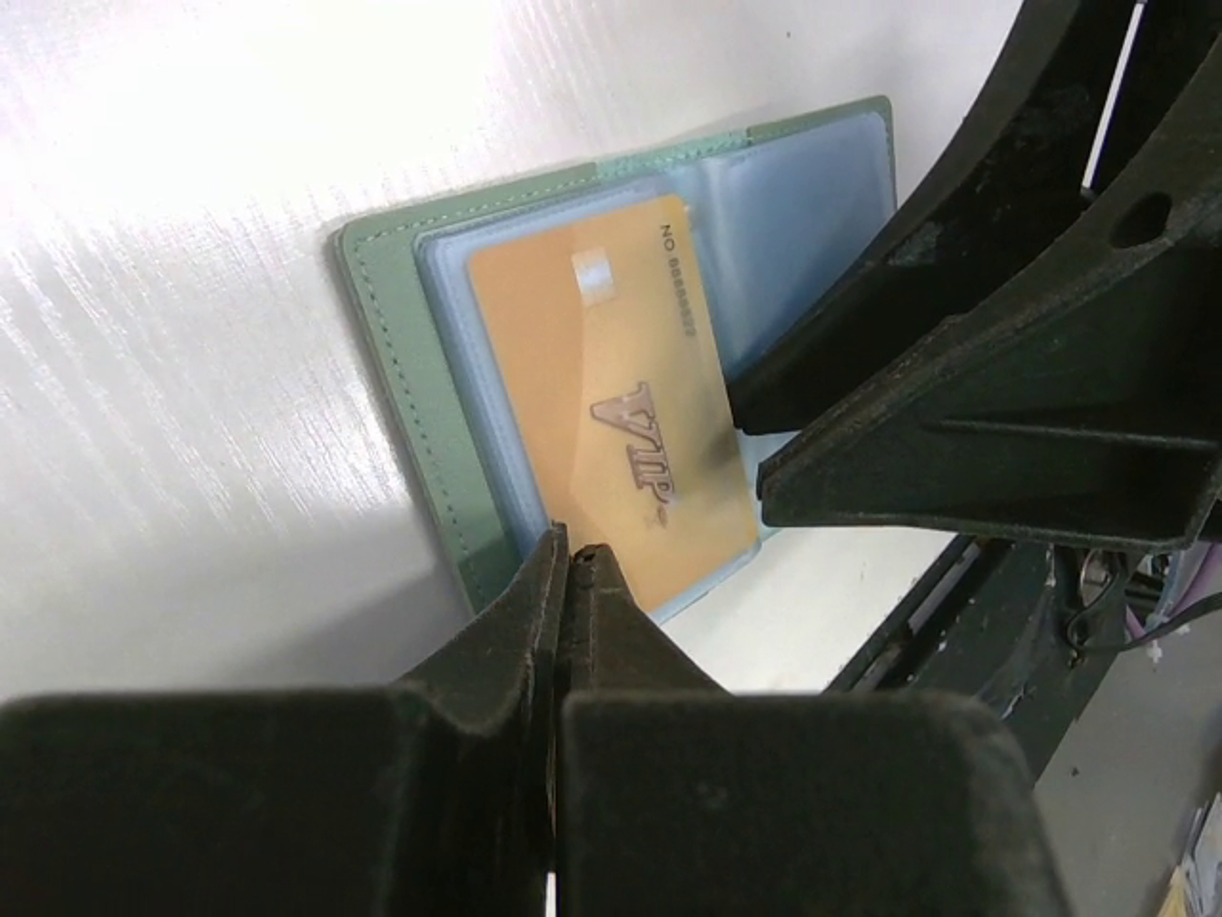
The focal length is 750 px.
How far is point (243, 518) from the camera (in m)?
0.124
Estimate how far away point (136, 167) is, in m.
0.110
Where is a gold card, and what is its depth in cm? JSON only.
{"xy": [592, 304], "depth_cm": 15.0}
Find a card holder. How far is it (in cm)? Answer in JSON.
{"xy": [787, 199], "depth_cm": 18.3}
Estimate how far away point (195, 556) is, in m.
0.121
